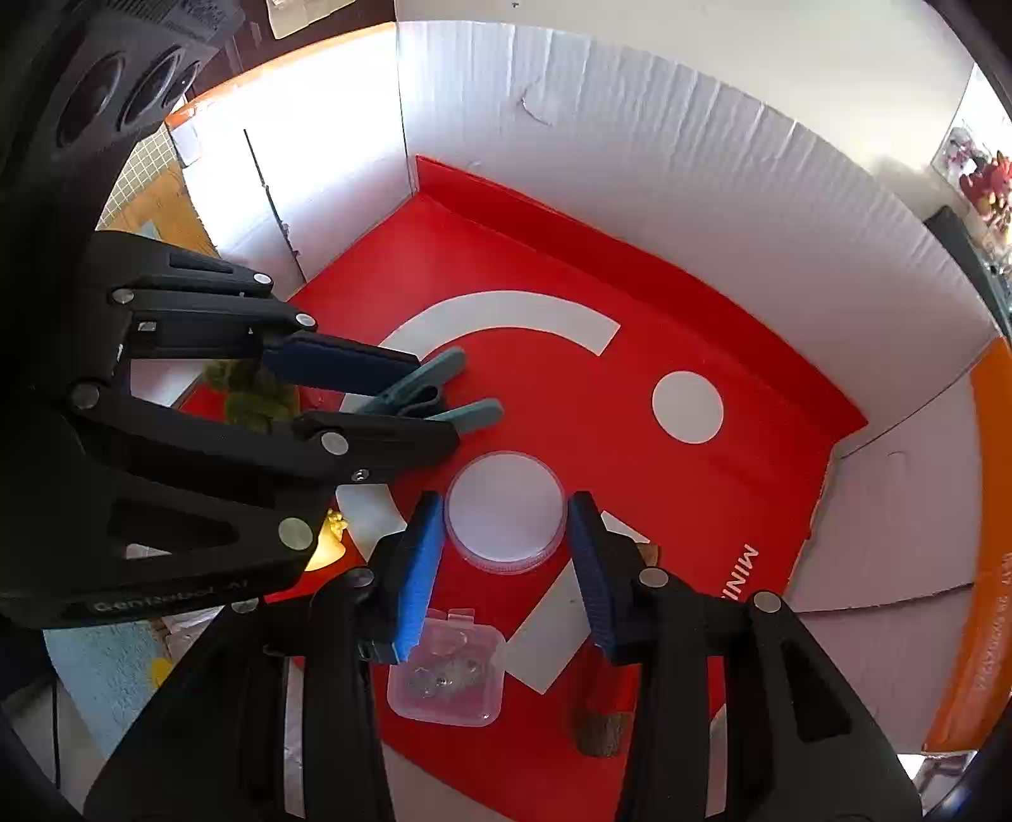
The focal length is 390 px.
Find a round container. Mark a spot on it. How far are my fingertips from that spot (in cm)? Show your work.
Where the fingertips would meet: at (506, 511), depth ≈ 12.9 cm
Round container: at (504, 501), depth ≈ 11.6 cm
Forward = object depth - fingertip depth = 11.6 - 12.9 = -1.3 cm
Right of the fingertips ≈ -0.1 cm
Down from the fingertips ≈ -0.7 cm
Distance = sqrt(forward^2 + right^2 + down^2) = sqrt((-1.3)^2 + (-0.1)^2 + (-0.7)^2) = 1.5 cm
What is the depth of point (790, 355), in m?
0.127
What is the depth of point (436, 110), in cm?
14.3
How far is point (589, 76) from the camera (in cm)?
10.0
